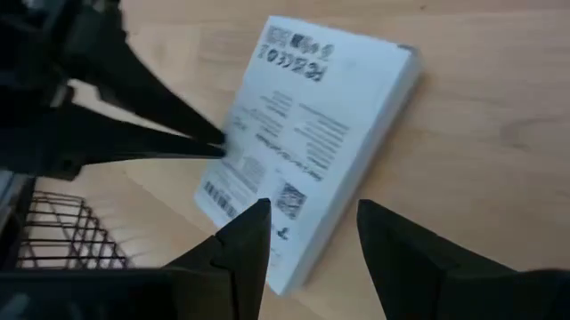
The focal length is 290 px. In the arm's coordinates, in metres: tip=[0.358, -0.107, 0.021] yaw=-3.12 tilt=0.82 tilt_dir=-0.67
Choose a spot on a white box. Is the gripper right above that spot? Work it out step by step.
White box: pixel (329, 78)
Going straight down, the gripper lands at: (334, 209)
Gap right in the picture ≈ -0.001 m
Gap up in the picture ≈ 0.057 m
Picture right, in the arm's axes = (cos(yaw), sin(yaw)) = (cos(-3.12), sin(-3.12)) = (-1.000, -0.022)
Picture up, in the arm's axes = (-sin(yaw), cos(yaw)) = (0.022, -1.000)
Move = gap right × picture right + gap up × picture up = -0.001 × (-1.000, -0.022) + 0.057 × (0.022, -1.000) = (0.002, -0.057) m
Goal = tip + move = (0.358, -0.107) + (0.002, -0.057) = (0.360, -0.164) m
Distance to move = √(0.002² + (-0.057)²) = 0.057 m
Lined up (within 0.02 m)? 0.057 ≥ 0.02, so no
